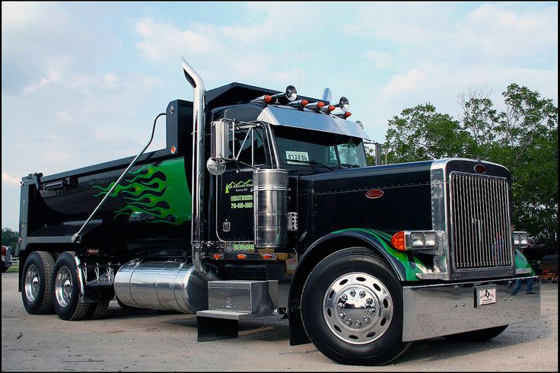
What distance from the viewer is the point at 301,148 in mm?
8008

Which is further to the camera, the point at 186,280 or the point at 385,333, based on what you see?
the point at 186,280

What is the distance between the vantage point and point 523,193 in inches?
735

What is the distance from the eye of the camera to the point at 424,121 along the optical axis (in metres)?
18.1

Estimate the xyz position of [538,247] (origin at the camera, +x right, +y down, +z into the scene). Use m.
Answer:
(9.13, 2.17, 22.53)

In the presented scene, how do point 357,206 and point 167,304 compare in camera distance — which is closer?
point 357,206

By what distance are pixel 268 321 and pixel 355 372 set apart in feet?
14.1

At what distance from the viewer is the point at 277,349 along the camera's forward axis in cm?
744

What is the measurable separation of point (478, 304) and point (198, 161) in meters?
3.86

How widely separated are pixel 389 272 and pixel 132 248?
5.50 m

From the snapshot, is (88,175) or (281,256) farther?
(88,175)

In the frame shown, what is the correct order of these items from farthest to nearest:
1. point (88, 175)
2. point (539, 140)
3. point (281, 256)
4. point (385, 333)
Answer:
point (539, 140), point (88, 175), point (281, 256), point (385, 333)

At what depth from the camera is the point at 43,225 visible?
1254 centimetres

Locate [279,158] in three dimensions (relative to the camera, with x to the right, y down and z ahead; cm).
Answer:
(0, -33, 768)

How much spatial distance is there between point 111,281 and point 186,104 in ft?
11.4

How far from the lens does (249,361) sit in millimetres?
6594

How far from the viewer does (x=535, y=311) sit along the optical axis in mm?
7371

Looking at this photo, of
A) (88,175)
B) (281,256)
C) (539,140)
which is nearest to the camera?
(281,256)

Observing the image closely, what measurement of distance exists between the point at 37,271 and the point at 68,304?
145cm

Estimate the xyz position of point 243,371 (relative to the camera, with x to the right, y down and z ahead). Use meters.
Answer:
(-0.35, 1.73, 5.98)

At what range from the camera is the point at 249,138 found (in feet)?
25.8

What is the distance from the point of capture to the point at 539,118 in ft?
65.1

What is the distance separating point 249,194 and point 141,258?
3029 mm
